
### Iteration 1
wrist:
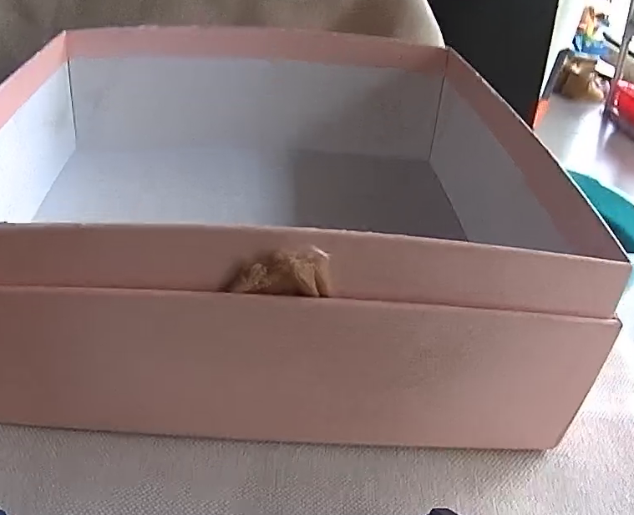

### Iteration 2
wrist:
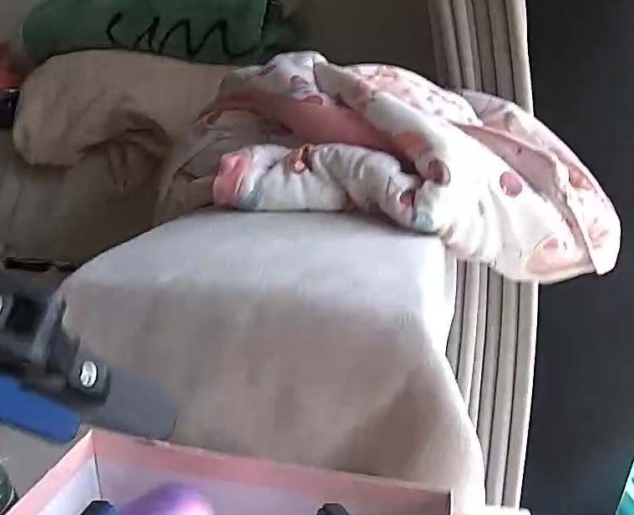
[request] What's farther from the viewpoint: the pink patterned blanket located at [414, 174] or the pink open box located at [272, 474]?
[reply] The pink patterned blanket
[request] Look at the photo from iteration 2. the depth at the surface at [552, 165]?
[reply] 20.8 inches
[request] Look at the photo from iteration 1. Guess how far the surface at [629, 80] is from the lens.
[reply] 105.2 inches
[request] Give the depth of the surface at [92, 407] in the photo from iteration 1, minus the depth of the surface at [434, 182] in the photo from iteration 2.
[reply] -12.8 inches
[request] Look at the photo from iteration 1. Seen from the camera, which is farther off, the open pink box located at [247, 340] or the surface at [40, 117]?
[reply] The surface at [40, 117]
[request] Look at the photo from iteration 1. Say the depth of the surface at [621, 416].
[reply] 7.7 inches
